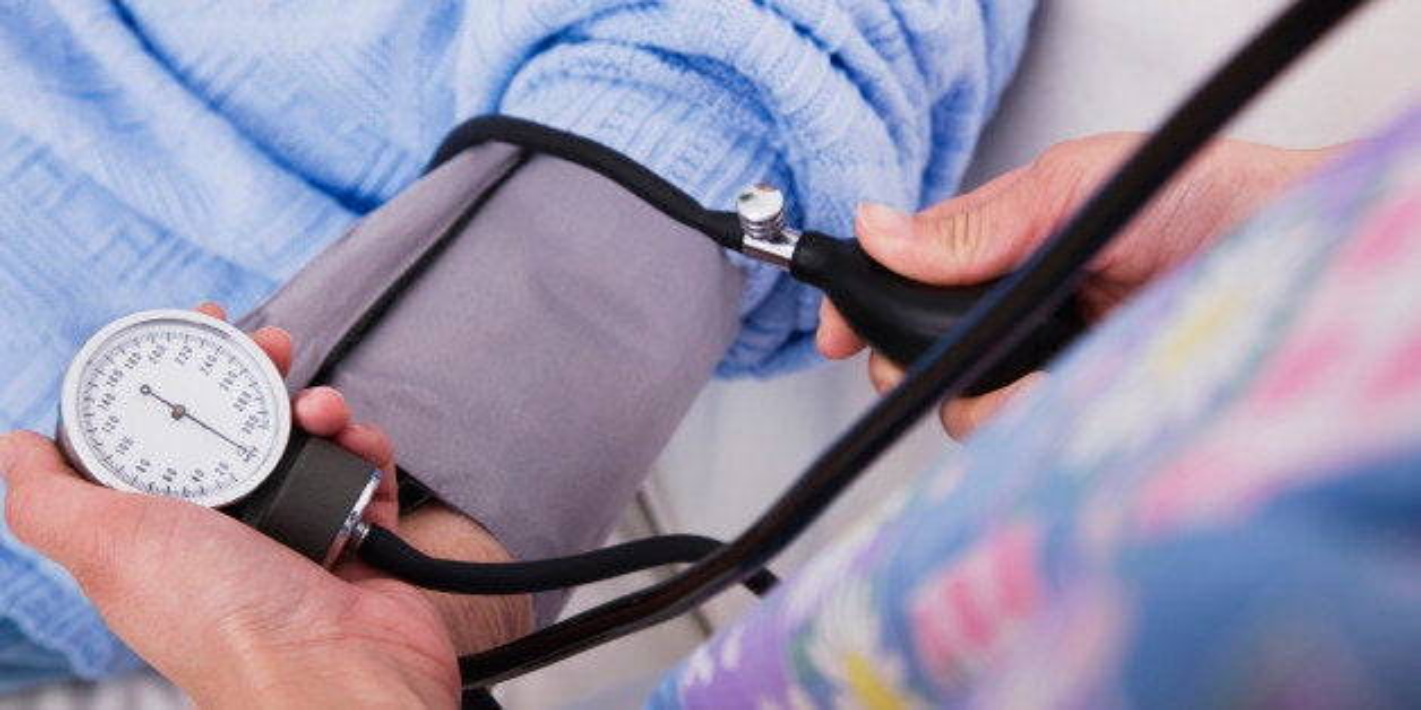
(1) The blood pressure cuff near x=517, y=338: how wide? Answer in a sentence.
Solution: For the blood pressure cuff near x=517, y=338, the width is 12.5 cm.
(2) What would a ruler say the gauge needle near x=186, y=414 is, lengthwise? Answer in a sentence.
Solution: At full length, the gauge needle near x=186, y=414 measures close to 3.1 cm.
(3) the depth at the gauge needle near x=186, y=414? Answer in a sentence.
Solution: In camera coordinates, the gauge needle near x=186, y=414 has a depth of 49.2 cm.
(4) How far away from the viewer does the black rubber tube near x=539, y=570 sit? Answer in a sentence.
Solution: The camera sees the black rubber tube near x=539, y=570 at a depth of 48.9 cm.
